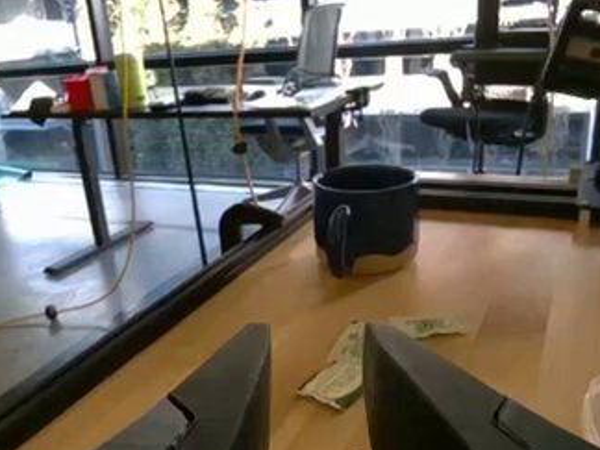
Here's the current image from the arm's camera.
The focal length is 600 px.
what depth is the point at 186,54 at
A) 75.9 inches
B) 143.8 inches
B
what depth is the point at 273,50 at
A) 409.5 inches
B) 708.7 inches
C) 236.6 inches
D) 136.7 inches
D
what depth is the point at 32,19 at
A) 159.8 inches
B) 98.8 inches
A
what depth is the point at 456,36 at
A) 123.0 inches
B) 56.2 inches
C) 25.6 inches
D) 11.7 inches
A
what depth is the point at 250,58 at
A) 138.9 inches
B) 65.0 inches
A
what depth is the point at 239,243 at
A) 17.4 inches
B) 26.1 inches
B
